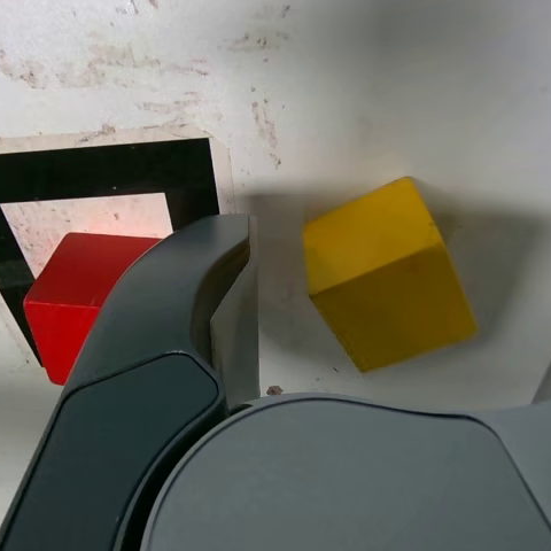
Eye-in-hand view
What horizontal direction, left or right, takes the yellow cube at (x=386, y=289) to the red cube at (x=62, y=304) in this picture?
left

Quick one: the yellow cube at (x=386, y=289) wider than 0.09 m?
no

